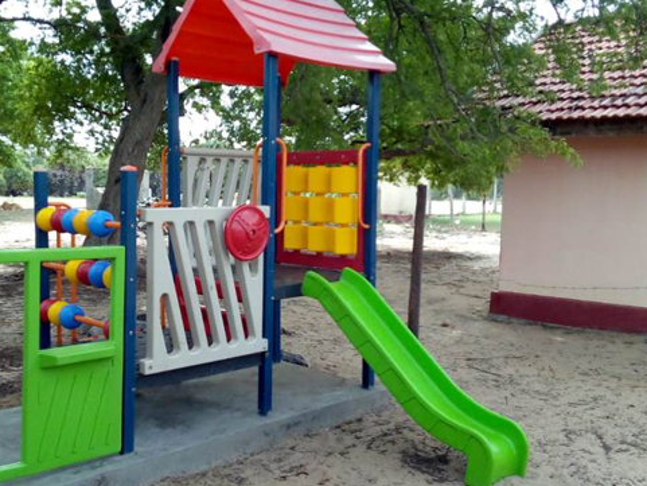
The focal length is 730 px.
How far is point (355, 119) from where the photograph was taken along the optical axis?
42.4ft

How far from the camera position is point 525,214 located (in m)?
9.75

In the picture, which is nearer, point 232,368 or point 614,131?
point 232,368

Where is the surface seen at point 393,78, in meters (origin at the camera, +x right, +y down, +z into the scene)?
(0.83, -1.96, 8.75)

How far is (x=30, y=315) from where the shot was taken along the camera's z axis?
340 centimetres

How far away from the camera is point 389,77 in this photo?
28.9 ft

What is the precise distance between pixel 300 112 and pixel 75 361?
5.62 meters

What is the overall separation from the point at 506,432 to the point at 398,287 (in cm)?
836

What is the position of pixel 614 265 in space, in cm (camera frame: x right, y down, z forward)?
(349, 27, 911)

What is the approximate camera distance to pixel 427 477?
432 centimetres

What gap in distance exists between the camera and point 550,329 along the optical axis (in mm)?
9225

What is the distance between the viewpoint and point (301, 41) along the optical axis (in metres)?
4.90

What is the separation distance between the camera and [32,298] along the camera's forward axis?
3.43 m

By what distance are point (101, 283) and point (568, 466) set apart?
119 inches

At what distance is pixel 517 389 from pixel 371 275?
6.35ft

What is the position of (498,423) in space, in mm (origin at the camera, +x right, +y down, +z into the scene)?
(1037, 1074, 4459)

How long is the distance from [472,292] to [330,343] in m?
4.84

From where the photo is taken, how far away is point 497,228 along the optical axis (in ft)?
88.6

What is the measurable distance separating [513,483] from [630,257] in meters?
5.51

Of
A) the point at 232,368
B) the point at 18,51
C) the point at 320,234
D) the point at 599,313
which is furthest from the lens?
the point at 18,51

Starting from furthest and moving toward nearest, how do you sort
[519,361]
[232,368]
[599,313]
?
[599,313]
[519,361]
[232,368]

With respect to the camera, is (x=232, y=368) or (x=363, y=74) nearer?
(x=232, y=368)

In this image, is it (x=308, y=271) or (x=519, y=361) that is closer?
(x=308, y=271)
